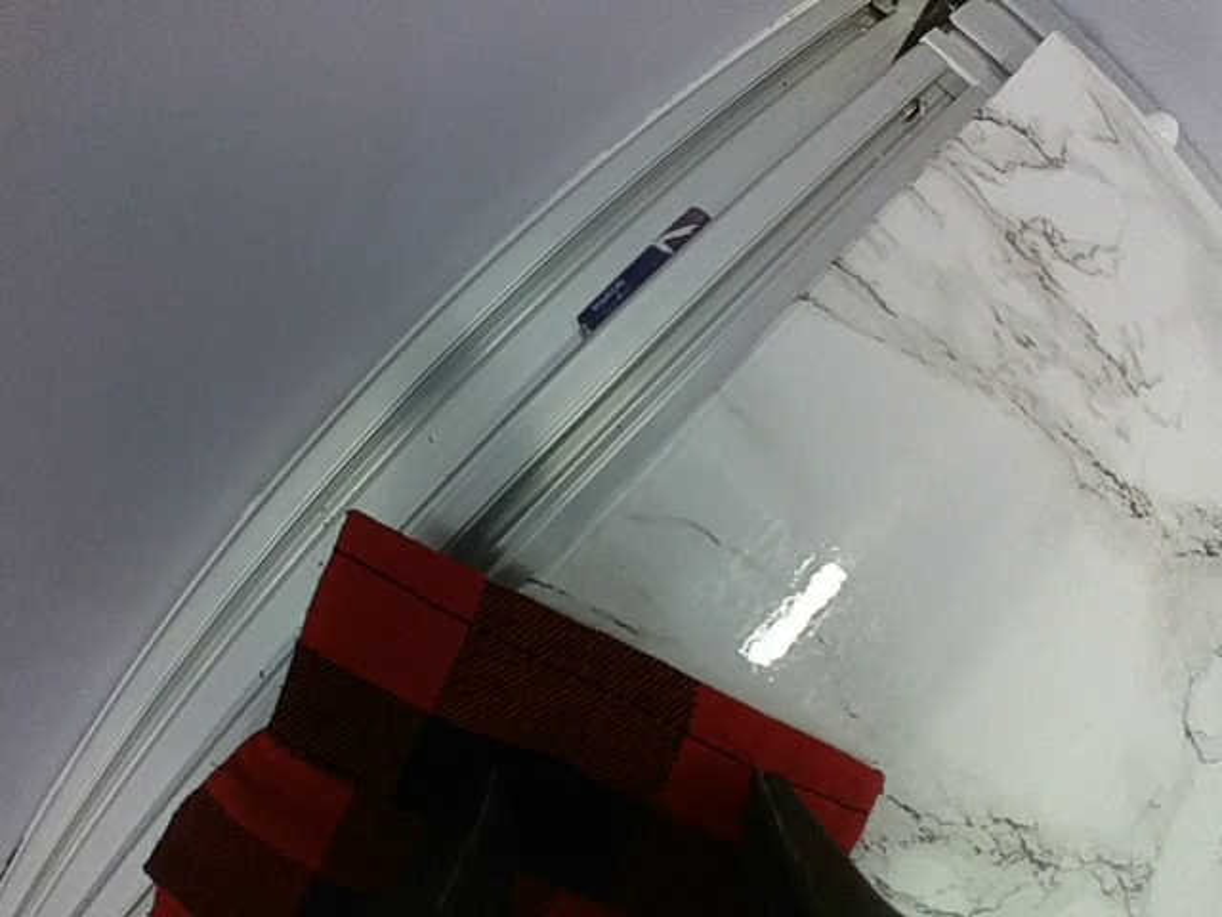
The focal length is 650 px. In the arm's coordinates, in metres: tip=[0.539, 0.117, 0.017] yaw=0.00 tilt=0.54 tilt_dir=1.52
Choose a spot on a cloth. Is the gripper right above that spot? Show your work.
Cloth: pixel (430, 679)
Where the gripper would land: (629, 806)
Error right in the picture ~ -0.029 m
Error up in the picture ~ 0.022 m
Picture right, in the arm's axes = (cos(yaw), sin(yaw)) = (cos(0.00), sin(0.00)) = (1.000, 0.000)
Picture up, in the arm's axes = (-sin(yaw), cos(yaw)) = (0.000, 1.000)
Move = error right * picture right + error up * picture up = -0.029 * (1.000, 0.000) + 0.022 * (0.000, 1.000) = (-0.029, 0.022) m
Goal = tip + move = (0.539, 0.117) + (-0.029, 0.022) = (0.510, 0.139) m
Length of the move = sqrt((-0.029)**2 + 0.022**2) = 0.036 m
Lined up (within 0.02 m)? 0.036 >= 0.02, so no
